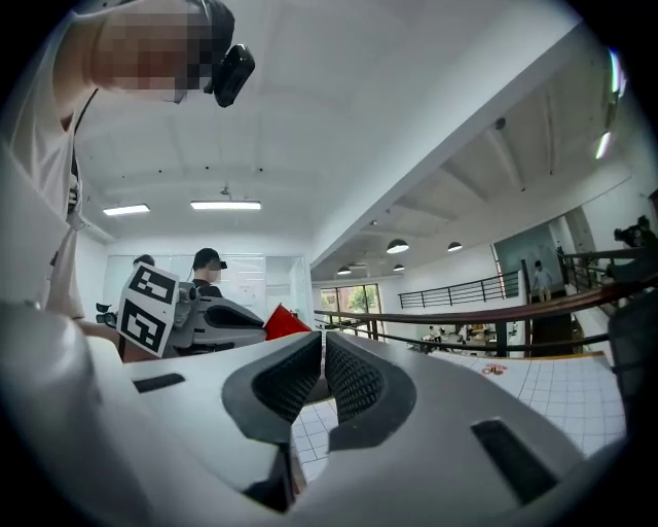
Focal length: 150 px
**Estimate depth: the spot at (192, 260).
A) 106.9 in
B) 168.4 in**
A) 106.9 in

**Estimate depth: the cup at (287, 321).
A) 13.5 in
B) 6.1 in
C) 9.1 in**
C) 9.1 in

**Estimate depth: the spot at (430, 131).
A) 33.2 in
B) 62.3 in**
A) 33.2 in

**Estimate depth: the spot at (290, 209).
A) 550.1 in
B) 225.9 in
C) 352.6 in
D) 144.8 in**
D) 144.8 in

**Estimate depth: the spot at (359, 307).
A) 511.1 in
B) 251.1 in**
B) 251.1 in

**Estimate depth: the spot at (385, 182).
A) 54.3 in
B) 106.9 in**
A) 54.3 in

